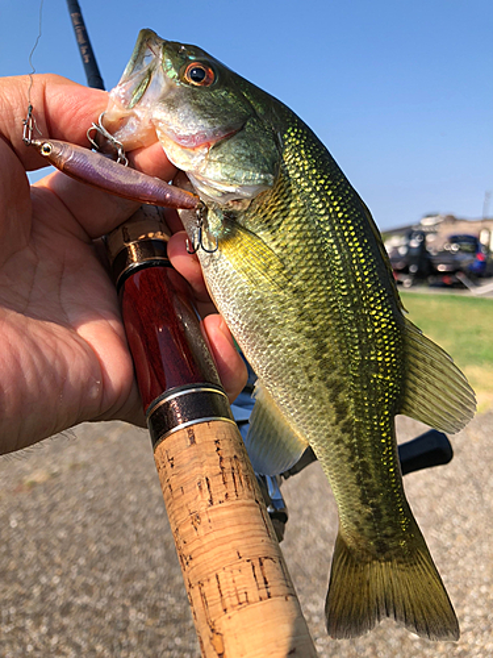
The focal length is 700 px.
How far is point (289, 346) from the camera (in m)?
0.248
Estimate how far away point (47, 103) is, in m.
0.250
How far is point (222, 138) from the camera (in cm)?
24.9
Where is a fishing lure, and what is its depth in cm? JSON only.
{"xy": [107, 171], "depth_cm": 22.5}
